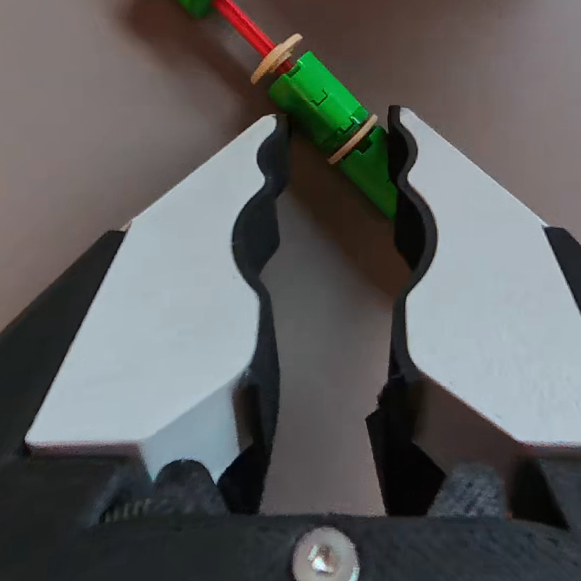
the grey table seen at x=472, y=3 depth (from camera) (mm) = 149
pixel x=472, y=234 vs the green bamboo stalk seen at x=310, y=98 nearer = pixel x=472, y=234
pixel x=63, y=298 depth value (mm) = 88
